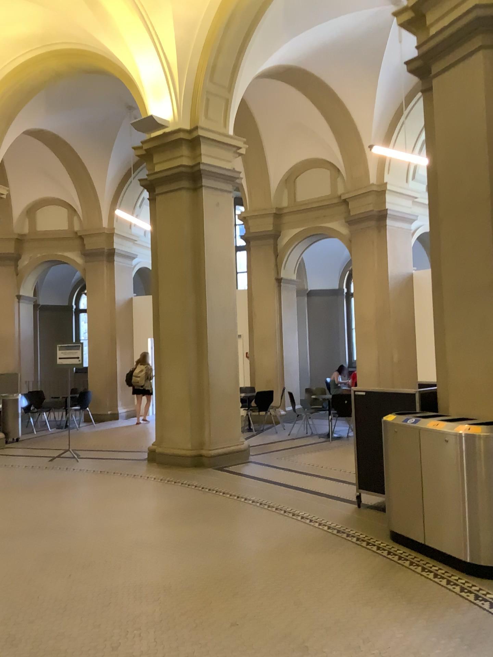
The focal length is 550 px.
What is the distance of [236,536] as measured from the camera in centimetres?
457

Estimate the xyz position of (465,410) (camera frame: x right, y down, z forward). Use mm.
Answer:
(1803, 734, 4504)

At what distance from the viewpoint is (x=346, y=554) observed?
13.4 feet

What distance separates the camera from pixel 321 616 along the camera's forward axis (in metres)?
3.19

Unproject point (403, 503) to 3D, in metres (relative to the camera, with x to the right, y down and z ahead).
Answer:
(1.21, 1.40, 4.21)

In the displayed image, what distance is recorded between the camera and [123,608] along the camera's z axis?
3381 millimetres

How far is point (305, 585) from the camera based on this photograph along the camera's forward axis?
360 centimetres

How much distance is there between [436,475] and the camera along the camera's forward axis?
390 cm

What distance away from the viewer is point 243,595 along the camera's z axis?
348 cm

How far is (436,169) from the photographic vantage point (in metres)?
4.71

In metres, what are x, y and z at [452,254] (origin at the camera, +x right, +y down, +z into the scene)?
(1.75, -0.57, 4.64)

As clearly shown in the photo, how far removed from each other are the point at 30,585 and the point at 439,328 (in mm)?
3744

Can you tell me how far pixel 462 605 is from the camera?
3275mm

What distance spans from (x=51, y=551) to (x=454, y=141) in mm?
4657
